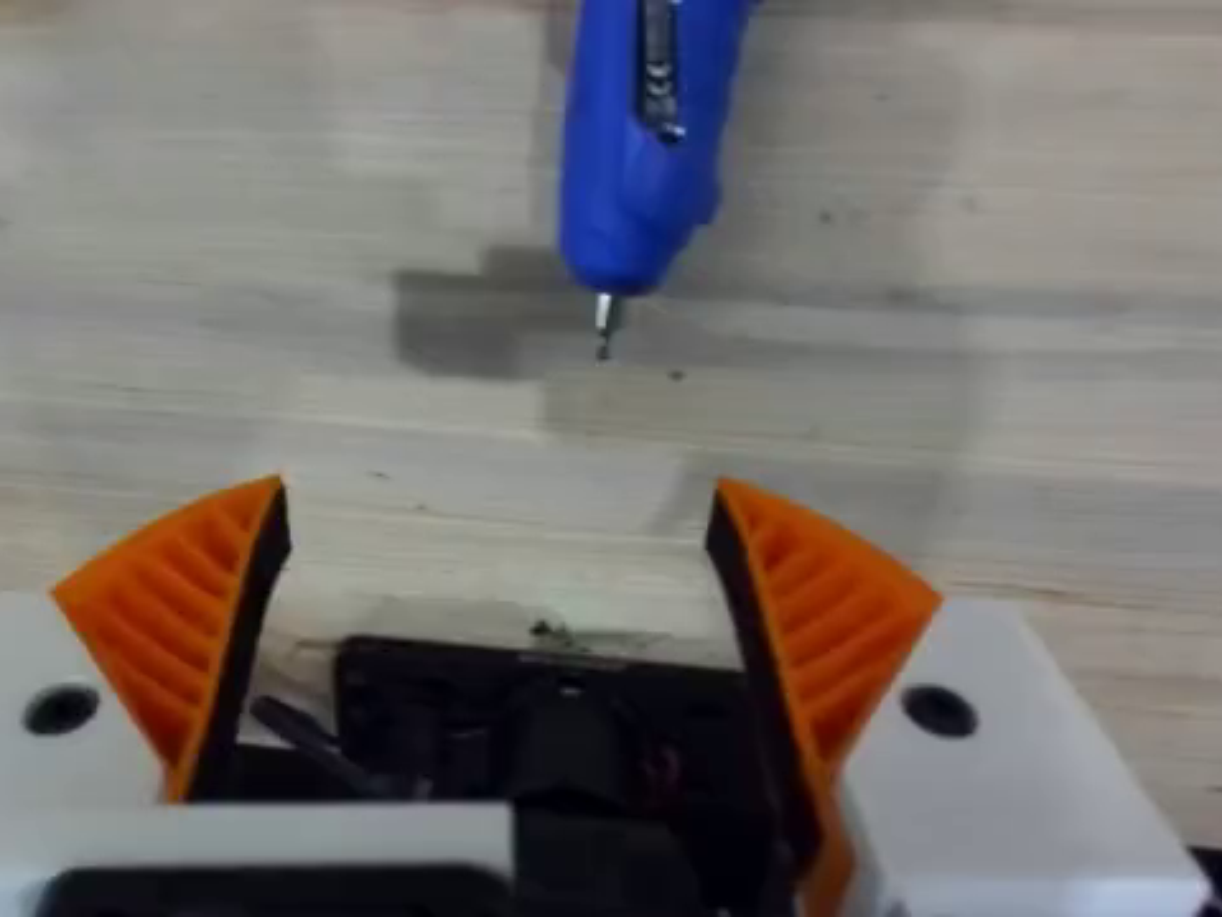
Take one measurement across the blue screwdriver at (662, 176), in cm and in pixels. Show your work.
True size ≈ 4.5 cm
Edges: (564, 159), (719, 187)
Apparent size = √((719 - 564)² + (187 - 159)²) = 158 px
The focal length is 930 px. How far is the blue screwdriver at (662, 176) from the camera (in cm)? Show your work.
Depth = focal length × true size / apparent size = 930 × 4.5 / 158 = 26.5 cm
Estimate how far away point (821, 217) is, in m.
0.301
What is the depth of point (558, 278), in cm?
32.0
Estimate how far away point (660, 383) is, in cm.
33.3
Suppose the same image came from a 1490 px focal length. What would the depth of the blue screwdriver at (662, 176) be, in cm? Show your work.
Depth = focal length × true size / apparent size = 1490 × 4.5 / 158 = 42.4 cm
